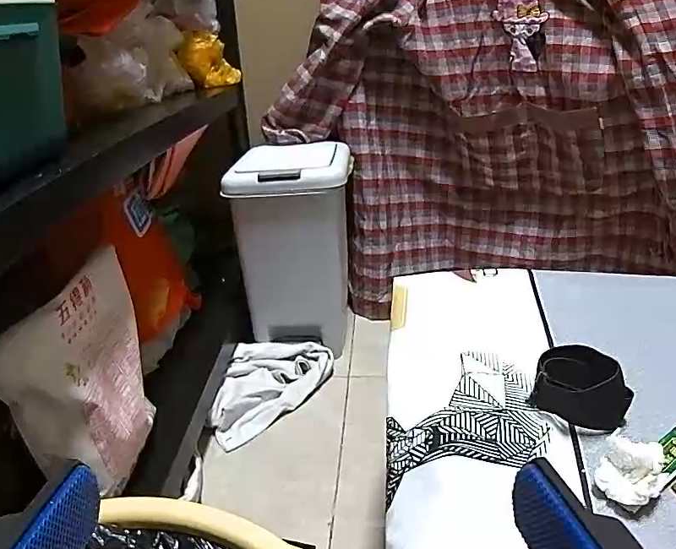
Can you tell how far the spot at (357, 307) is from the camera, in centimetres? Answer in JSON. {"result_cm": 102.5}
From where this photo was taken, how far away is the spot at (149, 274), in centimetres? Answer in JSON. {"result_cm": 68.6}
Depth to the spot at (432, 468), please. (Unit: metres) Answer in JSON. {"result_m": 0.284}
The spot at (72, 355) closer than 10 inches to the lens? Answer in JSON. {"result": false}
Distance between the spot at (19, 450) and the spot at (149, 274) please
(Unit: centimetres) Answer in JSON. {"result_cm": 31.4}
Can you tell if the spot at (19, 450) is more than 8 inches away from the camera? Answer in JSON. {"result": true}
